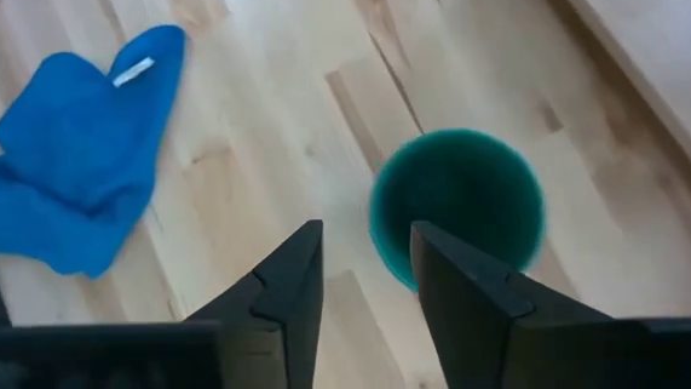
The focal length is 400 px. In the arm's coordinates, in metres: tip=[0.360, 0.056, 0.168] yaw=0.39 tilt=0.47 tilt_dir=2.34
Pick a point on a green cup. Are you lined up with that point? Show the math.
Green cup: pixel (455, 182)
Where the gripper would land: (400, 214)
Gap right in the image ~ 0.036 m
Gap up in the image ~ 0.021 m
Image right, in the arm's axes = (cos(yaw), sin(yaw)) = (cos(0.39), sin(0.39)) = (0.925, 0.380)
Image up, in the arm's axes = (-sin(yaw), cos(yaw)) = (-0.380, 0.925)
Move = gap right * image right + gap up * image up = 0.036 * (0.925, 0.380) + 0.021 * (-0.380, 0.925) = (0.025, 0.033) m
Goal = tip + move = (0.360, 0.056) + (0.025, 0.033) = (0.385, 0.089) m
Distance to move = sqrt(0.025**2 + 0.033**2) = 0.041 m
Lined up (within 0.02 m)? 0.041 >= 0.02, so no
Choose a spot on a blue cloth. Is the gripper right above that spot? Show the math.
Blue cloth: pixel (52, 200)
Where the gripper would land: (400, 214)
Gap right in the image ~ -0.256 m
Gap up in the image ~ 0.008 m
Image right, in the arm's axes = (cos(yaw), sin(yaw)) = (cos(0.39), sin(0.39)) = (0.925, 0.380)
Image up, in the arm's axes = (-sin(yaw), cos(yaw)) = (-0.380, 0.925)
Move = gap right * image right + gap up * image up = -0.256 * (0.925, 0.380) + 0.008 * (-0.380, 0.925) = (-0.240, -0.090) m
Goal = tip + move = (0.360, 0.056) + (-0.240, -0.090) = (0.120, -0.034) m
Distance to move = sqrt((-0.240)**2 + (-0.090)**2) = 0.256 m
Lined up (within 0.02 m)? 0.256 >= 0.02, so no
